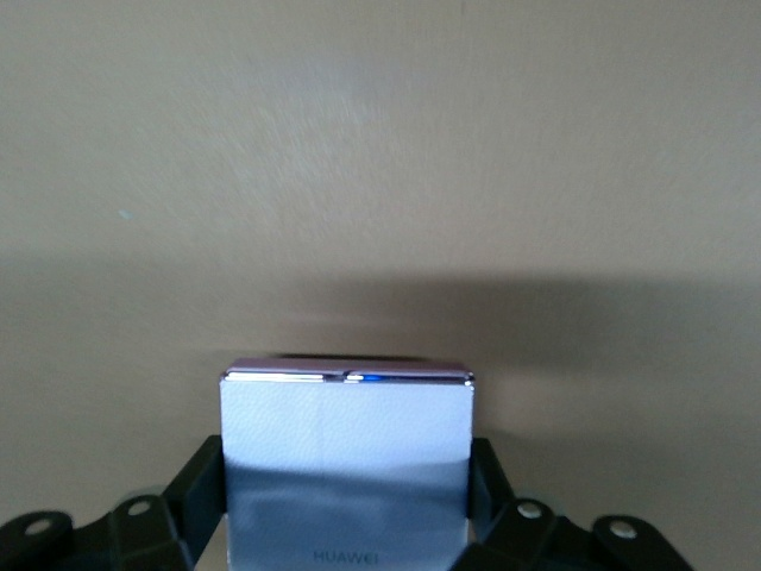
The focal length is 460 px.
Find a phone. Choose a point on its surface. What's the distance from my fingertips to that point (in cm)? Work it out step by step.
Where the fingertips would meet: pixel (353, 455), depth: about 16.4 cm
Phone: pixel (347, 451), depth: about 13.5 cm
Ahead = object depth - fingertip depth = 13.5 - 16.4 = -2.9 cm
Right of the fingertips: about 0.0 cm
Down from the fingertips: about -1.1 cm
Straight-line distance = sqrt(ahead^2 + right^2 + down^2) = sqrt((-2.9)^2 + 0.0^2 + (-1.1)^2) = 3.1 cm
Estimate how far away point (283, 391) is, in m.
0.134
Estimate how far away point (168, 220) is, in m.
0.161
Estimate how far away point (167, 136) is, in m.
0.158
